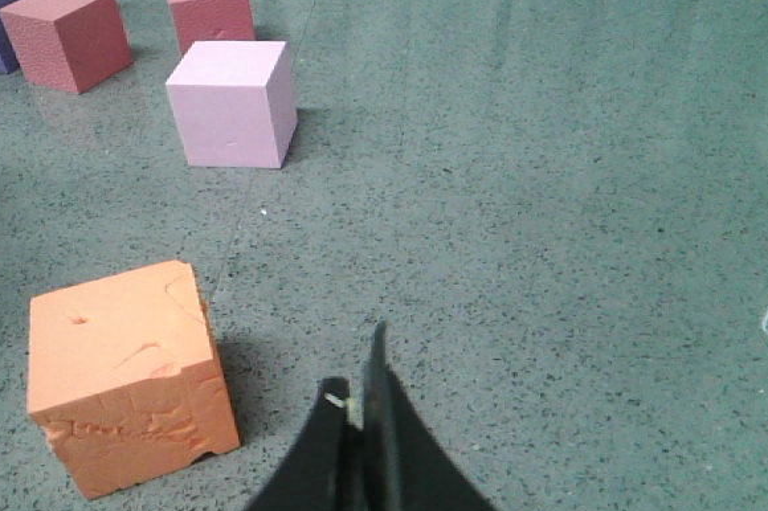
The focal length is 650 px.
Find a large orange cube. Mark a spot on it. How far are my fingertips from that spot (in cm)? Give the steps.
Where the fingertips would meet: at (366, 425), depth ≈ 11.7 cm
Large orange cube: at (130, 373), depth ≈ 23.2 cm
Forward = object depth − fingertip depth = 23.2 − 11.7 = 11.5 cm
Right of the fingertips ≈ -8.0 cm
Down from the fingertips ≈ 1.3 cm
Straight-line distance = √(forward² + right² + down²) = √(11.5² + (-8.0)² + 1.3²) = 14.1 cm
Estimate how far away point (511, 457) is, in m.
0.264
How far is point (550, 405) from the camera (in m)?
0.281
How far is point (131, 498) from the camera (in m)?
0.260
